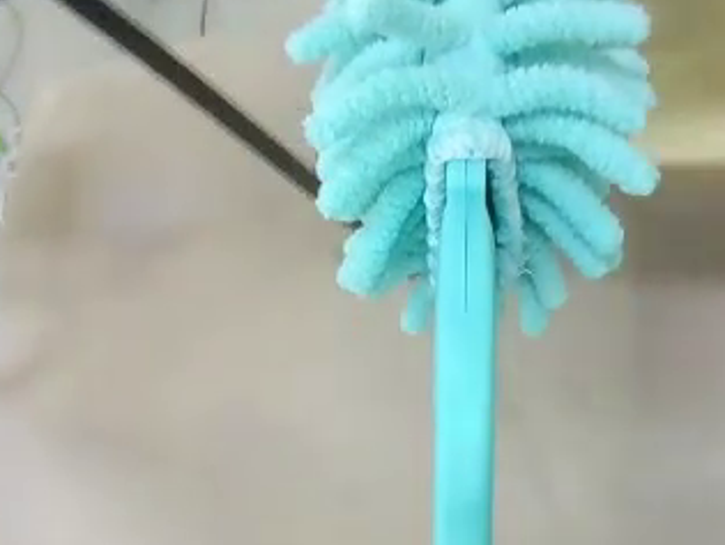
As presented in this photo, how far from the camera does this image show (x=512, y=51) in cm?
13.1

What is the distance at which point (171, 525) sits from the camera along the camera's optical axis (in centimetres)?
52.1

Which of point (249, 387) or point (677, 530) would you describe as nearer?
point (677, 530)

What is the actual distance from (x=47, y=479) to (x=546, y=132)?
572 millimetres

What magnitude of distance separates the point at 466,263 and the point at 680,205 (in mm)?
315

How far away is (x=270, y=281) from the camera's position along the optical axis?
1.723ft

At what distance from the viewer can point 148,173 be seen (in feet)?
2.020

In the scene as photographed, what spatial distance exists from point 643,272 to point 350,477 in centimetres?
19.5

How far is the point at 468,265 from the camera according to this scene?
0.405 ft

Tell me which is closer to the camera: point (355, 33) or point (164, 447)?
point (355, 33)

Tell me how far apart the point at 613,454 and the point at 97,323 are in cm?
39.1

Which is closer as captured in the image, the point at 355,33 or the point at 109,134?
the point at 355,33

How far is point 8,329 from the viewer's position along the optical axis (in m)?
0.673

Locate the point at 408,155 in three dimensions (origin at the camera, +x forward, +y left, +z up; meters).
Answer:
(0.134, -0.007, 0.019)

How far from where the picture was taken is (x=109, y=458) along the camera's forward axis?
56.6cm

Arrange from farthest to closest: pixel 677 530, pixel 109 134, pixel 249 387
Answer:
pixel 109 134 → pixel 249 387 → pixel 677 530

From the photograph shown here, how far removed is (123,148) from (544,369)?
387 mm

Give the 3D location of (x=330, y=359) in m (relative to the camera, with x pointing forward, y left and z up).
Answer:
(0.487, 0.019, -0.050)

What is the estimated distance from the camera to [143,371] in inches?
22.37

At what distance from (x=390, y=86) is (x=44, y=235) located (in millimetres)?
605

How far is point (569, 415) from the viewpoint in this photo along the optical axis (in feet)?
1.319

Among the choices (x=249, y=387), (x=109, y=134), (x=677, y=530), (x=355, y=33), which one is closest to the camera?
(x=355, y=33)

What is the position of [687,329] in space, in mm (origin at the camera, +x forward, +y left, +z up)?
(381, -155, -25)
